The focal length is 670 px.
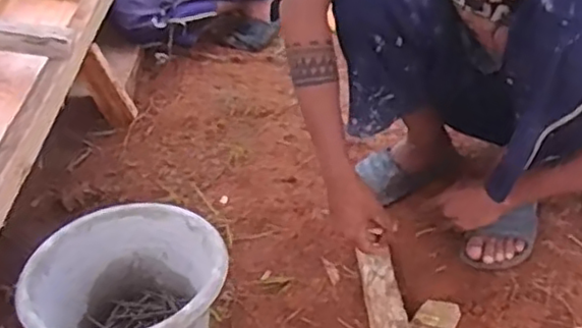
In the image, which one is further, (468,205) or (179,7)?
(179,7)

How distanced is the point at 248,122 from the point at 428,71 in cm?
57.4

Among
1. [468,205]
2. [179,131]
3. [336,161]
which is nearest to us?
[336,161]

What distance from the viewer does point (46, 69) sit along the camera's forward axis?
1.264m

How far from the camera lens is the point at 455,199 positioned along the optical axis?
1128mm

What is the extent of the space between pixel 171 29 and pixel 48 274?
2.670 ft

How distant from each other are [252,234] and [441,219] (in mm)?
363

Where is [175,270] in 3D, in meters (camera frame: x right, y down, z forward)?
(-0.190, 0.175, 1.091)

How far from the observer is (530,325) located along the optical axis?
3.202ft

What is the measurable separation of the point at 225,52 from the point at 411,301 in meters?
1.073

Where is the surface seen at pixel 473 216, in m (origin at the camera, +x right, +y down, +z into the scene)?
(0.305, 0.088, 1.115)

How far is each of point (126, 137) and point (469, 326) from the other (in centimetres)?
89.0

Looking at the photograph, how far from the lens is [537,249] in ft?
3.632

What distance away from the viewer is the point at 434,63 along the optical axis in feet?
3.483

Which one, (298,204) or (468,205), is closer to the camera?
(468,205)

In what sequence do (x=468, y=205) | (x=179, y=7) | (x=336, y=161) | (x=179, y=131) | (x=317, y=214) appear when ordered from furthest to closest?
1. (x=179, y=7)
2. (x=179, y=131)
3. (x=317, y=214)
4. (x=468, y=205)
5. (x=336, y=161)

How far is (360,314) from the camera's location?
1100mm

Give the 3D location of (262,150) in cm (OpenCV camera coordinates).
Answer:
(-6.4, -3.0, 148.2)

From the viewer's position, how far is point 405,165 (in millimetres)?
1218

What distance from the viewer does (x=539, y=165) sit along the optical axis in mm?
1016

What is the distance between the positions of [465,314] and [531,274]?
13.0 centimetres

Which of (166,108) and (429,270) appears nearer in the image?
(429,270)

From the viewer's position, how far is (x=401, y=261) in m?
1.152
